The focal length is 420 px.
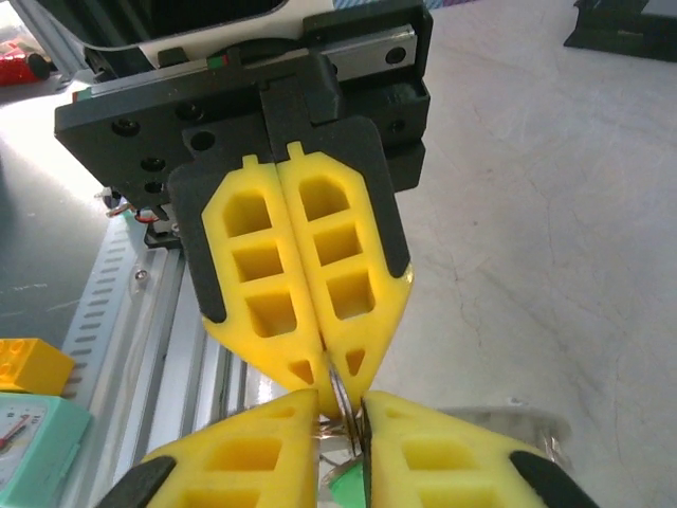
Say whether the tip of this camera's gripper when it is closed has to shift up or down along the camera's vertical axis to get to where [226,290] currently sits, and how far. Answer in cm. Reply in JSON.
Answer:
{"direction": "up", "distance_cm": 2.7}

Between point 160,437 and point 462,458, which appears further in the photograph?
point 160,437

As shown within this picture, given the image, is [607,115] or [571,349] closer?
[571,349]

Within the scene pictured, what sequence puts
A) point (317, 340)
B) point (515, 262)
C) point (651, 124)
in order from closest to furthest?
point (317, 340)
point (515, 262)
point (651, 124)

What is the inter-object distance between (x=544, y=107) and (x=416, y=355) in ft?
0.913

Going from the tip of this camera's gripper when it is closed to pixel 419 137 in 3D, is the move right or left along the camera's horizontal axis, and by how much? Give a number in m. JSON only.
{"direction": "right", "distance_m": 0.028}

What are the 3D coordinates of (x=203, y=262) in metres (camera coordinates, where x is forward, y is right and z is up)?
(0.096, -0.030, -0.002)

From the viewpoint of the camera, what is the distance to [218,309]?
3.76 inches

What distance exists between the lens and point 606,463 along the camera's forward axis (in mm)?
212

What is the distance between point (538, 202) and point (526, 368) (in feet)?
0.455

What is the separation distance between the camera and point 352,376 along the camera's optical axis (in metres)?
0.097

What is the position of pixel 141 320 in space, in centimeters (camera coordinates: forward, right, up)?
(31.9, -14.8, -5.0)

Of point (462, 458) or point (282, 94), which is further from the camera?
point (282, 94)

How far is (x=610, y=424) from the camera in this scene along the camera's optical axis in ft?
0.727

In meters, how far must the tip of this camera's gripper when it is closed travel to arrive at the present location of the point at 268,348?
0.022

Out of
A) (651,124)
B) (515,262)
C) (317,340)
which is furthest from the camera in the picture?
(651,124)

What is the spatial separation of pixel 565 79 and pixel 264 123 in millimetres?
415

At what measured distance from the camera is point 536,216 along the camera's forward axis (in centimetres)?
31.3

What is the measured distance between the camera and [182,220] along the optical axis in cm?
9.7

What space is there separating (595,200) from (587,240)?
0.041 metres

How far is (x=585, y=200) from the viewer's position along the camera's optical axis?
0.314m

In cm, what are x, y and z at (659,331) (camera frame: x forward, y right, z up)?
(24.6, 19.5, -4.6)

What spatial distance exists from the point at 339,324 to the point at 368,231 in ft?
0.074

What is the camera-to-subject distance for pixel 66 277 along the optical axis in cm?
36.0

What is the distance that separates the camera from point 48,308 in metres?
0.341

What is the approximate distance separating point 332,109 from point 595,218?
0.278 metres

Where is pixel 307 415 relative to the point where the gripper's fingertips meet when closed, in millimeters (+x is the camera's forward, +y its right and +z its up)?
(-15, -6, 5)
